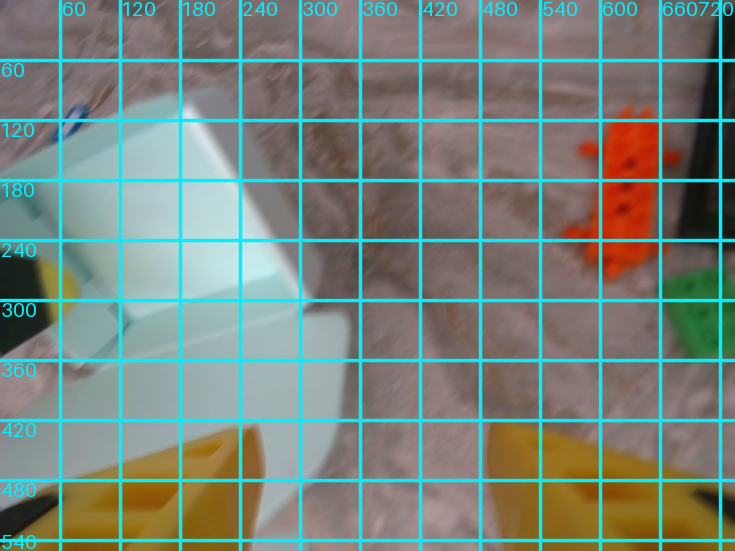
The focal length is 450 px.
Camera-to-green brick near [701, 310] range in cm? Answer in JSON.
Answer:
{"estimate_cm": 24.5}
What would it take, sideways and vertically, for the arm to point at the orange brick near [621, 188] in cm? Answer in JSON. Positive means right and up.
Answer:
{"right_cm": 16.0, "up_cm": 0.2}
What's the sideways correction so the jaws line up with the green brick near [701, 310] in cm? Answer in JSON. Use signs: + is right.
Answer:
{"right_cm": 18.3}
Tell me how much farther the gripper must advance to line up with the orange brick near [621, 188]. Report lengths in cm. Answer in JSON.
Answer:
{"estimate_cm": 20.9}
